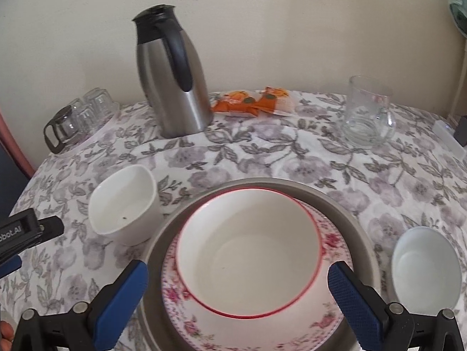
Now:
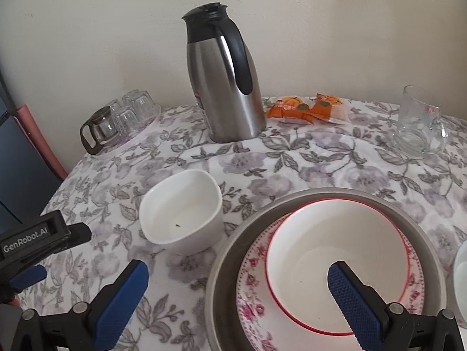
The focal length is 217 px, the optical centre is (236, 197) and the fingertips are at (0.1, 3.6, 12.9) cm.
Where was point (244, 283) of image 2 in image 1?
[170, 268]
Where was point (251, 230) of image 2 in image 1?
[178, 220]
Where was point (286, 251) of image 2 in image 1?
[203, 240]
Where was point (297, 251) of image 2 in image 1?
[218, 240]
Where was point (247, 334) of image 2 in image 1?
[170, 315]
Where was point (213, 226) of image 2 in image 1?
[150, 217]
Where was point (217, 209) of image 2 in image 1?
[150, 201]
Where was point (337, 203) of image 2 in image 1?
[253, 192]
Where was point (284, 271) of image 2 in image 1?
[203, 258]
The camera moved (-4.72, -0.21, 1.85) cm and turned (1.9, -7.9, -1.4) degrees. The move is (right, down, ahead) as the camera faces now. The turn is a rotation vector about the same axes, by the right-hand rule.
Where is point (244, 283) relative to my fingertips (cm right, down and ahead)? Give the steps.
Same point in image 1: (170, 268)
Lens distortion: too large to triangulate
Estimated depth ≈ 18.8 cm
Right of the camera ≈ 0.8 cm
Down from the camera ≈ 7.8 cm
Offset = (right, down, depth) - fingertips = (0.8, 7.8, 18.8) - (0.1, 3.6, 12.9) = (0.7, 4.2, 5.9) cm
Between the fingers? no
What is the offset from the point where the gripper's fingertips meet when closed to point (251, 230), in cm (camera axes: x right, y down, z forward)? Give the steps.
Same point in image 1: (178, 220)
Lens distortion: small
With the camera's turn undone = (178, 220) rotated by (-1.9, 7.9, 1.4) degrees = (208, 226)
Shift in x = 208 - 251 = -43 px
Pixels from centre = 208 - 236 = -28 px
Depth = (focal length · move right - pixels from centre · move ahead) / shift = (217 · (-4.72) - (-28) · 1.85) / (-43) = (-1024.24 - (-51.8)) / (-43) = -972.44 / (-43) = 22.6 cm
Right of the camera = (x - centre x) · depth / focal length = (251 - 236) · 22.6 / 217 = 1.6 cm
Down from the camera = (y - centre y) · depth / focal length = (230 - 197) · 22.6 / 217 = 3.4 cm
Offset = (right, down, depth) - fingertips = (1.6, 3.4, 22.6) - (0.1, 3.6, 12.9) = (1.5, -0.2, 9.7) cm
Between the fingers? no
